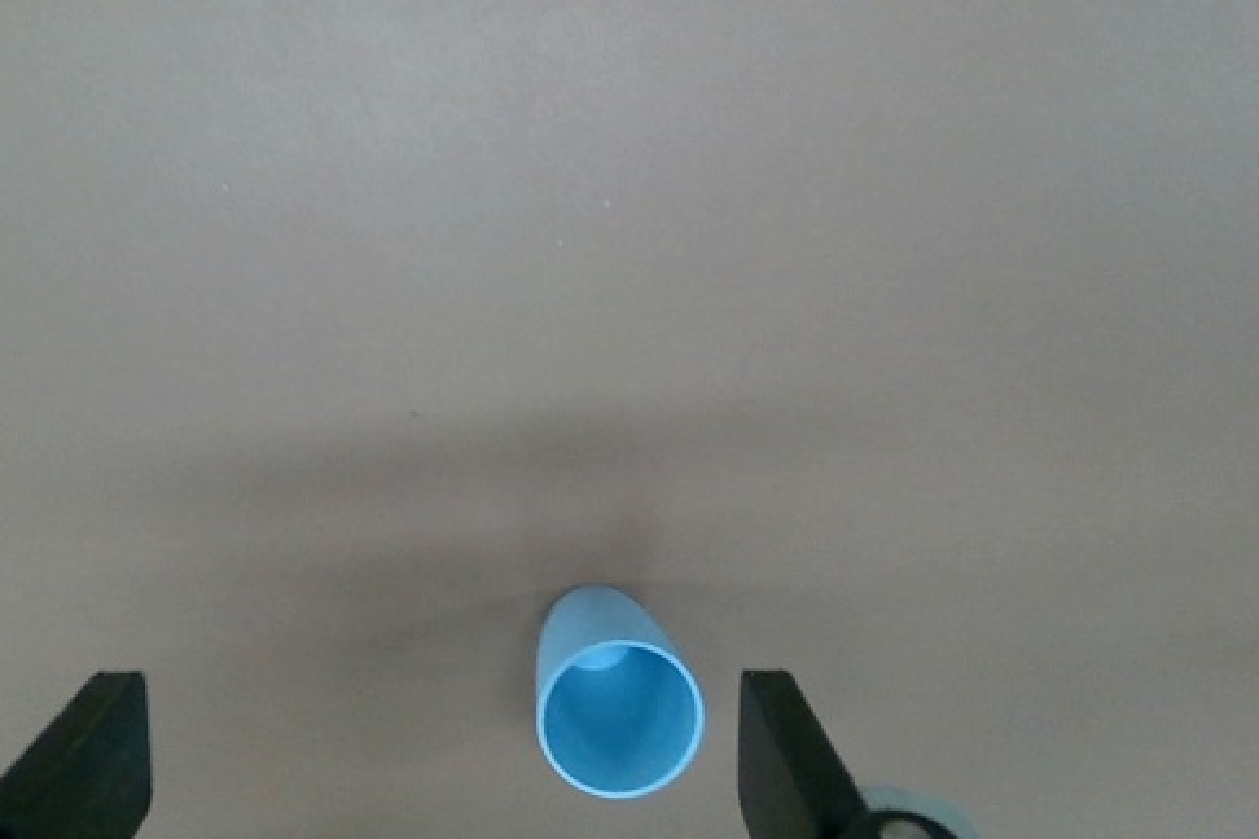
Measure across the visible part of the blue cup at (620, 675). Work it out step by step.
Physical size ~ 10.4 cm
Endpoints: (620, 591), (620, 796)
Size in the image = 796 - 591 = 205 px
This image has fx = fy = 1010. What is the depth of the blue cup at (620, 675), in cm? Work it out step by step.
Depth = focal length * physical size / size in the image = 1010 * 10.4 / 205 = 51.2 cm
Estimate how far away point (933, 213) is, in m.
0.550
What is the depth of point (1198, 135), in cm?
55.4
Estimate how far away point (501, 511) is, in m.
0.561
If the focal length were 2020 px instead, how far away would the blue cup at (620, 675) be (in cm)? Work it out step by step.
Depth = focal length * physical size / size in the image = 2020 * 10.4 / 205 = 102.5 cm
